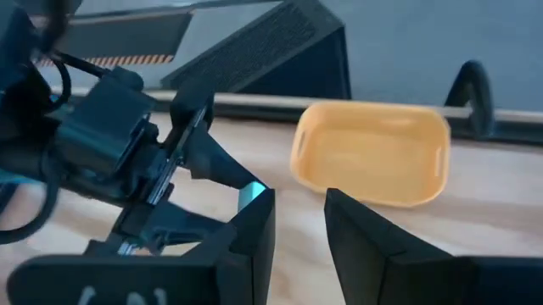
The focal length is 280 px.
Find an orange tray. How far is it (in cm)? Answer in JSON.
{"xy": [372, 146], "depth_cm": 34.7}
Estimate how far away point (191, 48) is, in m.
1.882
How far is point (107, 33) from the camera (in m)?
2.264
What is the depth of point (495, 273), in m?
0.035
